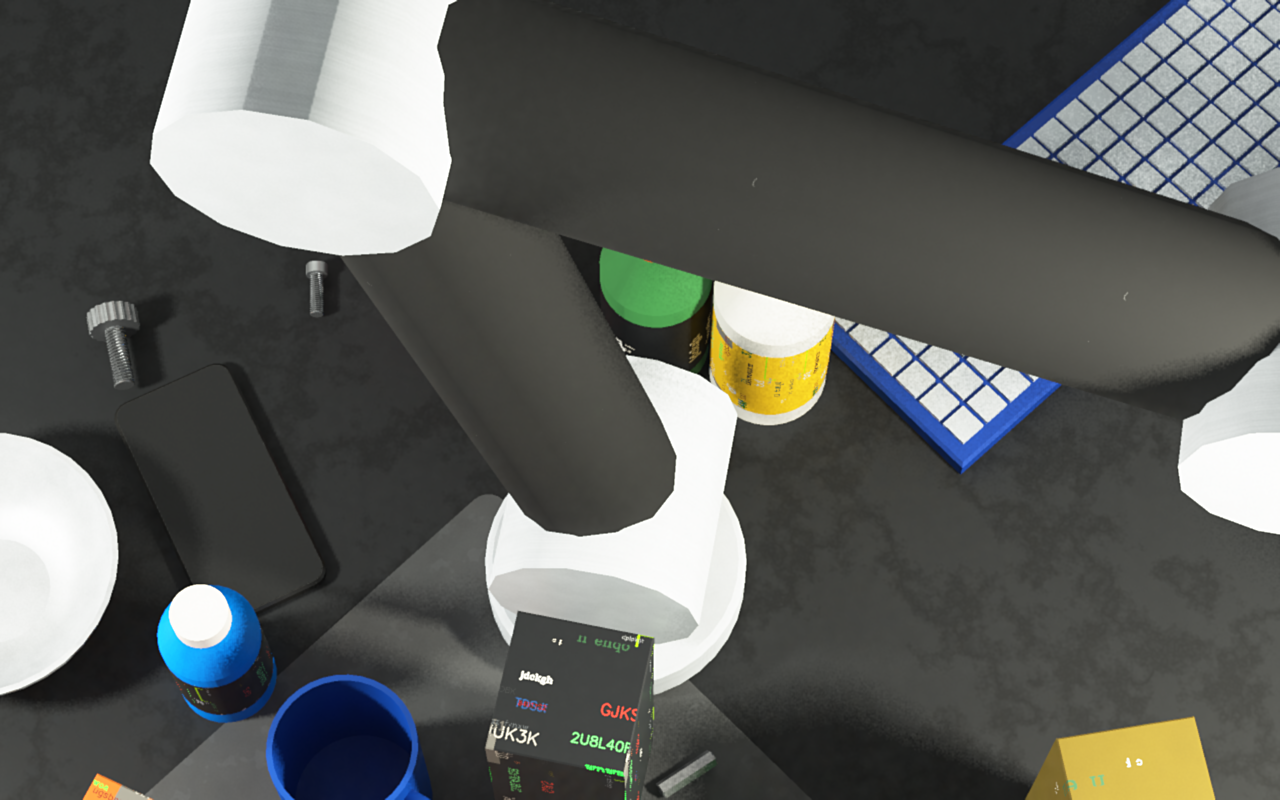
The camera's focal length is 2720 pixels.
What's the camera depth reading for the bolt at [316, 285]?

1.58 m.

Farther one, the box at [572, 713] or the surface at [631, 336]?

The surface at [631, 336].

What is the distance between the camera and the surface at [873, 4]?

1.67 m.

The surface at [262, 573] is how far from the camera?

1.51 m.

